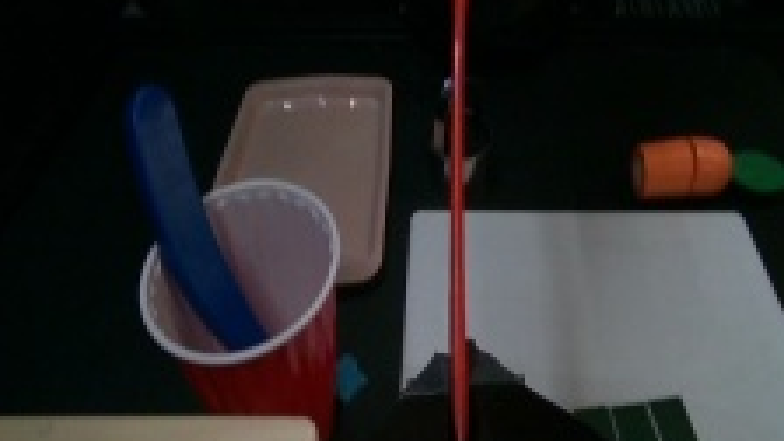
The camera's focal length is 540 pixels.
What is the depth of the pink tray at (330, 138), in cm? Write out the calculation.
Real span ≈ 15.3 cm
Opposite edges: (218, 171), (386, 181)
Apparent span = √((386 − 218)² + (181 − 171)²) = 168 px
Depth = focal length × real span / apparent span = 540 × 15.3 / 168 = 49.2 cm
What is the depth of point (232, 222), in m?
0.33
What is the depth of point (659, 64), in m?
0.61
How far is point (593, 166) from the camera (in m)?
0.51
